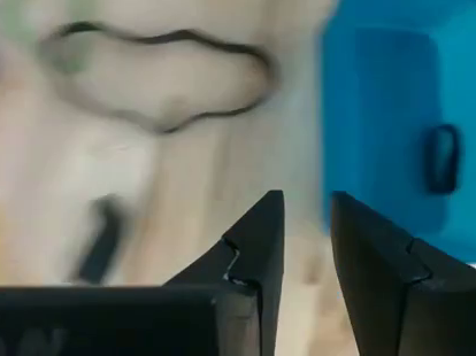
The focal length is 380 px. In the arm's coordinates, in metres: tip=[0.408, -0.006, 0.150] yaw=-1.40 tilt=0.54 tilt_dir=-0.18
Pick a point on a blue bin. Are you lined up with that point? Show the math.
Blue bin: at (421, 62)
Spot straight below the gripper: (248, 205)
Gap right in the picture ≈ 0.143 m
Gap up in the picture ≈ 0.117 m
Picture right, in the arm's axes = (cos(yaw), sin(yaw)) = (cos(-1.40), sin(-1.40)) = (0.170, -0.985)
Picture up, in the arm's axes = (-sin(yaw), cos(yaw)) = (0.985, 0.170)
Move = gap right · picture right + gap up · picture up = 0.143 · (0.170, -0.985) + 0.117 · (0.985, 0.170) = (0.140, -0.121) m
New position = tip + move = (0.408, -0.006) + (0.140, -0.121) = (0.548, -0.127) m
Distance to move = √(0.140² + (-0.121)²) = 0.185 m
Lined up (within 0.02 m)? 0.185 ≥ 0.02, so no
